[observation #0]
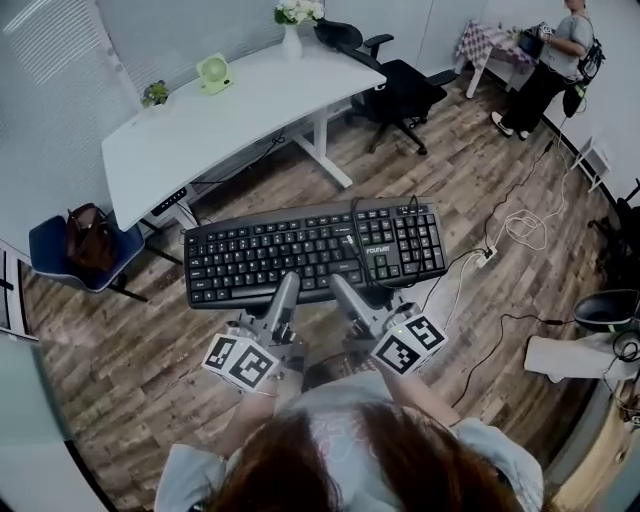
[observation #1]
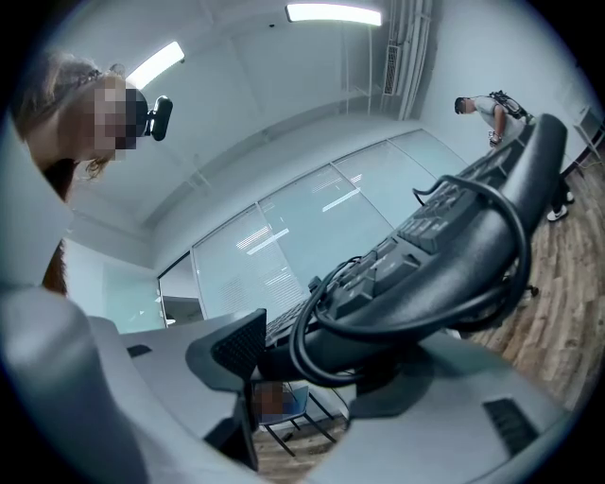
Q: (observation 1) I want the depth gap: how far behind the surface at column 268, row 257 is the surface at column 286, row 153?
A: 0.32 m, approximately.
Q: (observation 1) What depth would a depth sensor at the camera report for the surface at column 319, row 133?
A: It's about 1.53 m away.
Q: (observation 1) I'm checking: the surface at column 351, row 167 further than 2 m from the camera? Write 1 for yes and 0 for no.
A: 0
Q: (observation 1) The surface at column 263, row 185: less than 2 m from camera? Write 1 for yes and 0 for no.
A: 1
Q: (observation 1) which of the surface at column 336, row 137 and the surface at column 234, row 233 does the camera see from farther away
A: That's the surface at column 336, row 137.
